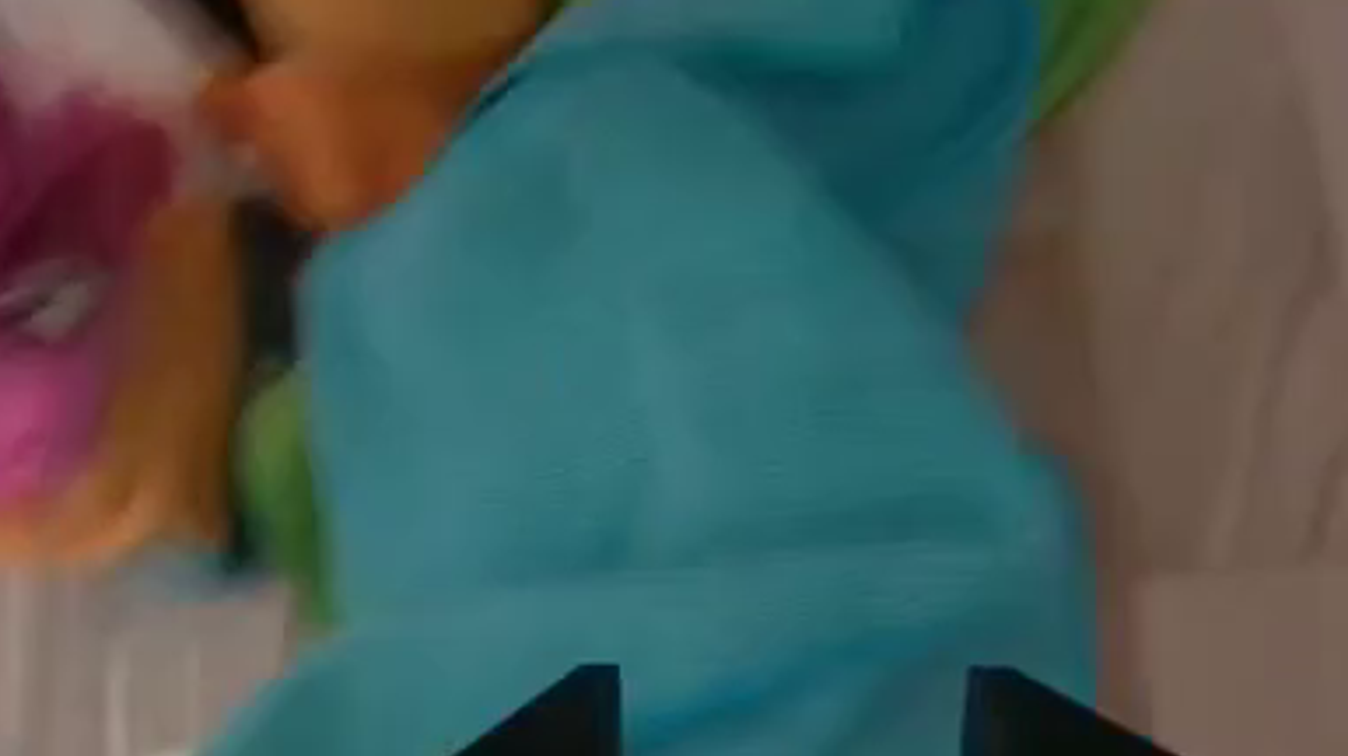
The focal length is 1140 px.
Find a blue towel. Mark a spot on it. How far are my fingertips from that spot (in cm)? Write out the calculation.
Where the fingertips would meet: pixel (817, 733), depth ≈ 11.0 cm
Blue towel: pixel (691, 477), depth ≈ 21.3 cm
Ahead = object depth − fingertip depth = 21.3 − 11.0 = 10.3 cm
Right of the fingertips ≈ -1.4 cm
Down from the fingertips ≈ -3.0 cm
Straight-line distance = √(ahead² + right² + down²) = √(10.3² + (-1.4)² + (-3.0)²) = 10.8 cm
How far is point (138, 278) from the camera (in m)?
0.283
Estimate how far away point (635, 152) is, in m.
0.220
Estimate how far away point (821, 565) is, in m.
0.202
